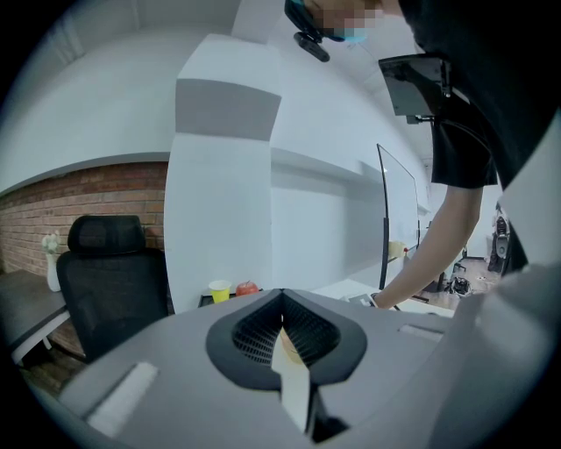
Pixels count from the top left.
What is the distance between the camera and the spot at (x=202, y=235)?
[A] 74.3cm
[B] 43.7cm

B

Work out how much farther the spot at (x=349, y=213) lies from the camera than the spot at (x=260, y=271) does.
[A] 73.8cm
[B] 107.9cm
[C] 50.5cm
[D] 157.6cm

C

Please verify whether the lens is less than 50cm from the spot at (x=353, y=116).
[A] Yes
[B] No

B

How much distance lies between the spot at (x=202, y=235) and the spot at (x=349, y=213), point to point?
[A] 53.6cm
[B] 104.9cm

B

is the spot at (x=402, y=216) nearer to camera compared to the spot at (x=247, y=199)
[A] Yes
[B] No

B

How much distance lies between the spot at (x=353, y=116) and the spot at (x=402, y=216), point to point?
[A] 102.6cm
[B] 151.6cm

A

